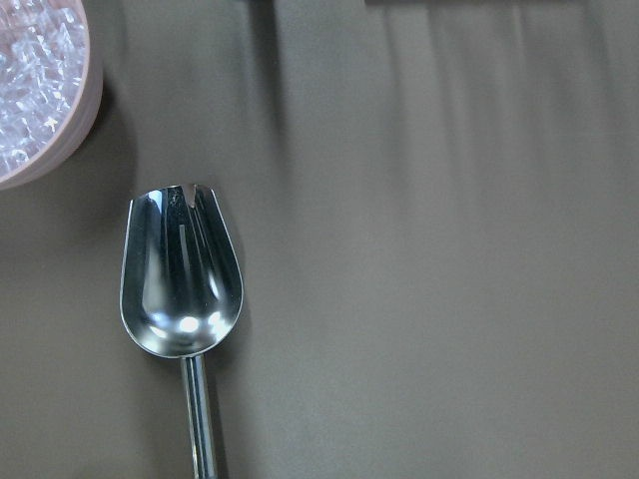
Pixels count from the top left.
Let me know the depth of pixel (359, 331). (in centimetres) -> 41.6 cm
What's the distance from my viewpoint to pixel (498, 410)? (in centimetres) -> 41.9 cm
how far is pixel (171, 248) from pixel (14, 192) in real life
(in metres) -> 0.153 m
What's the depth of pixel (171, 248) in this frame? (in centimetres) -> 38.9 cm
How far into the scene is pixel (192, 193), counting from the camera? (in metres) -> 0.404 m
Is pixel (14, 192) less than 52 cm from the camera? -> yes
